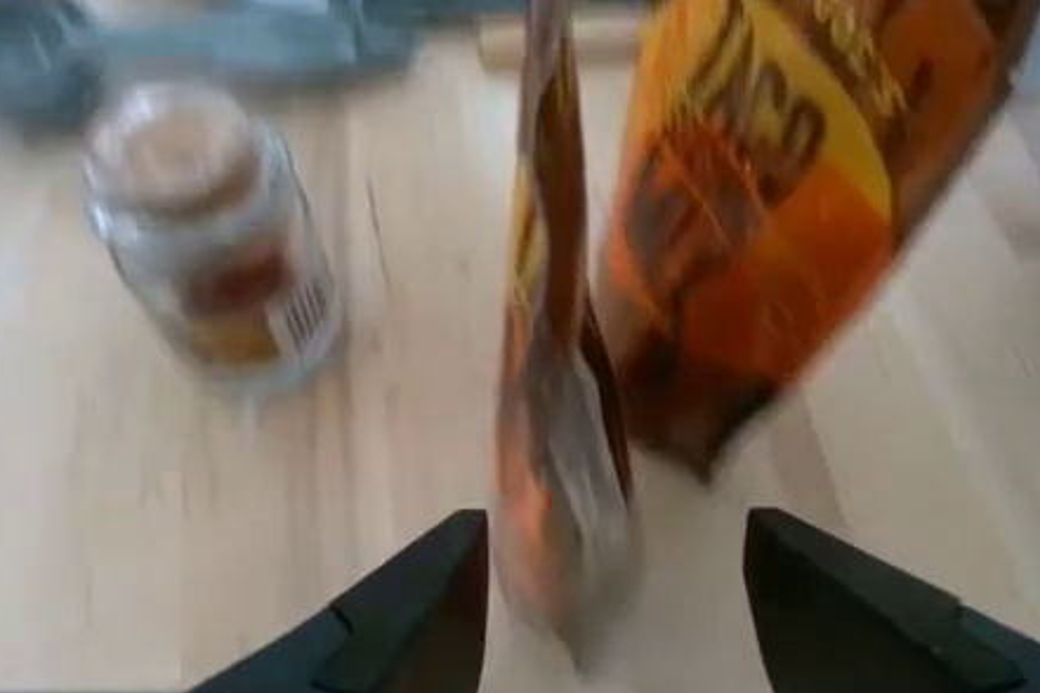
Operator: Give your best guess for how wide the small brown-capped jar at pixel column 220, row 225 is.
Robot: 40 mm
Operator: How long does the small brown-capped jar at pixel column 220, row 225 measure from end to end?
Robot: 67 mm
